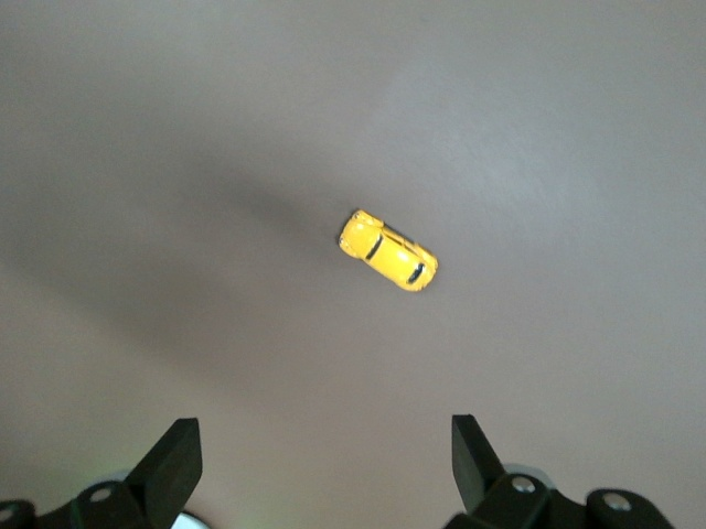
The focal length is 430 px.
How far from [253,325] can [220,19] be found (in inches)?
12.81

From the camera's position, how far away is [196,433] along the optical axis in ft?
0.486

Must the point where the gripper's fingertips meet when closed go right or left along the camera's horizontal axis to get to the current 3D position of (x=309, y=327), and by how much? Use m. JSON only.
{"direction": "left", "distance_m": 0.042}

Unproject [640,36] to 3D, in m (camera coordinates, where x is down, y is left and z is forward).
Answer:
(-0.208, -0.258, 0.383)

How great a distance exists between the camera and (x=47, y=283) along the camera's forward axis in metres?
0.517

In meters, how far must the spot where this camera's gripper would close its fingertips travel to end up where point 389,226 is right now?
0.309

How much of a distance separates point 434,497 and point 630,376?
27.0 cm

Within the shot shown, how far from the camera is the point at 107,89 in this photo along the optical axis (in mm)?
451

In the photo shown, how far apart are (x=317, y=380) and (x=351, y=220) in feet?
0.650

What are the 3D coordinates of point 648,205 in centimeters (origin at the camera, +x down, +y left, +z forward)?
(-6.0, -28.8, 41.6)

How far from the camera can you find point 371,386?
1.639 ft

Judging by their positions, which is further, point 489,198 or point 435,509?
point 435,509

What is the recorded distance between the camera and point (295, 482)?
54.5 centimetres

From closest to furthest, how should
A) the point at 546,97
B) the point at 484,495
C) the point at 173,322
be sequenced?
the point at 484,495 < the point at 546,97 < the point at 173,322

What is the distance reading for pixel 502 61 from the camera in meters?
0.401

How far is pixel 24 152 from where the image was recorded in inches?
18.86

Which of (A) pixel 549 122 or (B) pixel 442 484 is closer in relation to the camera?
(A) pixel 549 122

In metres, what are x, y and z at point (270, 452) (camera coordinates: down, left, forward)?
(0.236, 0.107, 0.539)

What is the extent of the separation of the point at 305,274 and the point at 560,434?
345 mm

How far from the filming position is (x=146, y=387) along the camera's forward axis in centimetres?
53.7

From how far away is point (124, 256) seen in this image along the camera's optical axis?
497 millimetres

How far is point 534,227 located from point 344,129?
21.8cm

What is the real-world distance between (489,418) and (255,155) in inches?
15.51

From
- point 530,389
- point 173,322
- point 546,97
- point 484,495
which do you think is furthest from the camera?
point 173,322

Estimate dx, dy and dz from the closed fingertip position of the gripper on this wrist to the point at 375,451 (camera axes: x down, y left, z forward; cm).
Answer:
(16.7, -3.5, 35.6)

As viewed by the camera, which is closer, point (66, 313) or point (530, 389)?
point (530, 389)

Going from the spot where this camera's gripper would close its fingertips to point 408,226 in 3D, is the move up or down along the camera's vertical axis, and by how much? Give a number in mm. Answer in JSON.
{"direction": "up", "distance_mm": 102}
